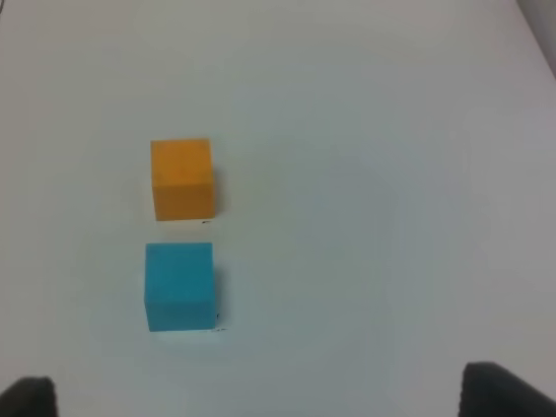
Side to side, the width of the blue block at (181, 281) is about 0.040 m.
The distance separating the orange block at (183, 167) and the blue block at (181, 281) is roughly 0.091 m.
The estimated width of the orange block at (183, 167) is 0.041 m.
